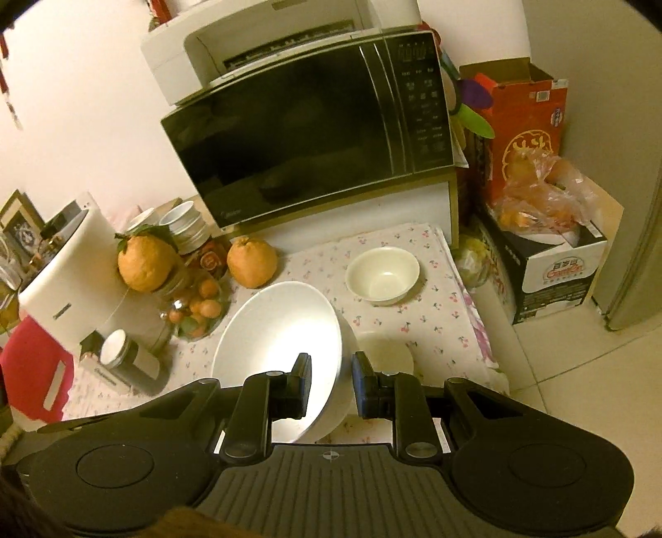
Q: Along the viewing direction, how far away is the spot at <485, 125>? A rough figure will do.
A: 18 in.
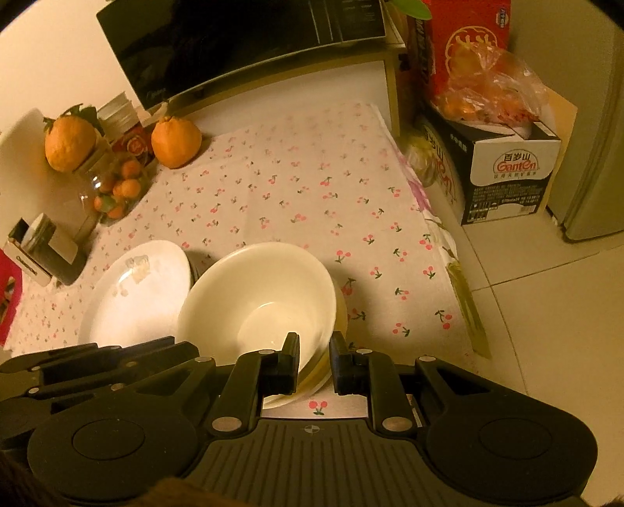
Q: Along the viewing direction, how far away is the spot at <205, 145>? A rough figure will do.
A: 20 in.
